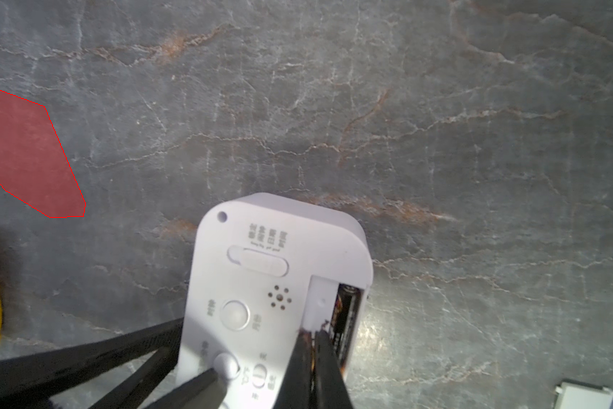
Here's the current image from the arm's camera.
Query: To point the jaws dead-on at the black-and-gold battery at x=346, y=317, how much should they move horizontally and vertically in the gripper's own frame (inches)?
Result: 0.6 in right and 0.3 in up, roughly.
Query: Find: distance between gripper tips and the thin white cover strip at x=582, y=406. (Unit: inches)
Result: The thin white cover strip at x=582, y=406 is 6.4 in away.
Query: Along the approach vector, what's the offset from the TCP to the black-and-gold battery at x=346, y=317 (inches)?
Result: Around 0.3 in forward.
